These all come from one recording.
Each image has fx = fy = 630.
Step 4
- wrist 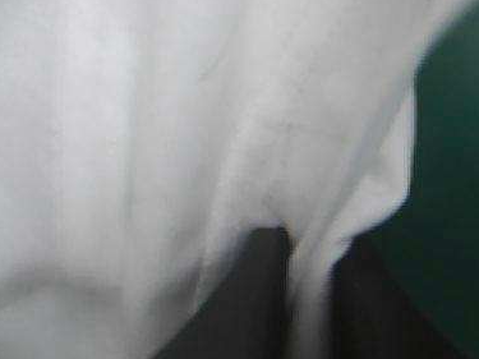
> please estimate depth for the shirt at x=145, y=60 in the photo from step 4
approx. 11.9 centimeters
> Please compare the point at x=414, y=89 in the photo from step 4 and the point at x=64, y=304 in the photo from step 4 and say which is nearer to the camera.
the point at x=414, y=89 in the photo from step 4
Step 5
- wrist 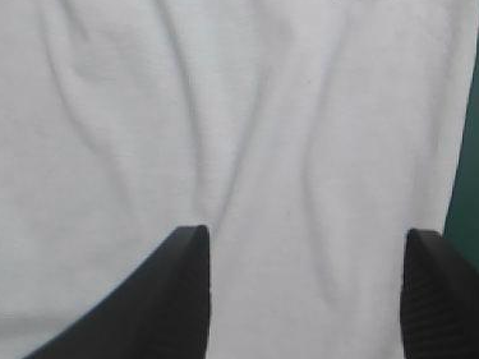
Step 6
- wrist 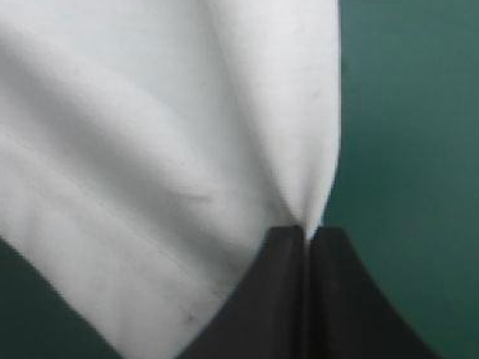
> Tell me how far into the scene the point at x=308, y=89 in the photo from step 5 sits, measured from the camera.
approx. 33.9 centimeters
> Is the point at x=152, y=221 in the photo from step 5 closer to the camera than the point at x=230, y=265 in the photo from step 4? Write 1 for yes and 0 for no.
0
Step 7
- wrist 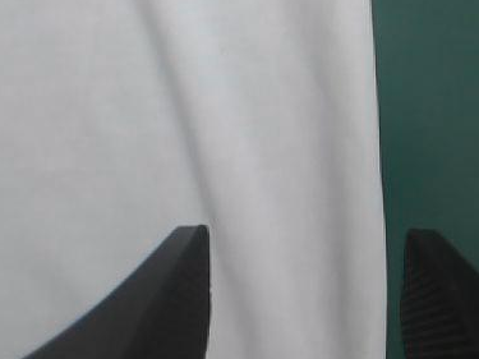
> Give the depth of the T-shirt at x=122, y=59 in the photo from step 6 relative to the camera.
approx. 16.7 centimeters
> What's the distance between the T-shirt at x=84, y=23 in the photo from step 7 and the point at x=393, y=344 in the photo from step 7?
approx. 19.6 centimeters
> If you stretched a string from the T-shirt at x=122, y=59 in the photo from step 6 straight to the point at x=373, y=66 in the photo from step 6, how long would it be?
approx. 7.1 centimeters
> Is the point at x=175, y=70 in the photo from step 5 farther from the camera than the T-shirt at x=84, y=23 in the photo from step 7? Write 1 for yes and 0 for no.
1
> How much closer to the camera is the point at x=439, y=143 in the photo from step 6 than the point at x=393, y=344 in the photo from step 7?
9.8 centimeters
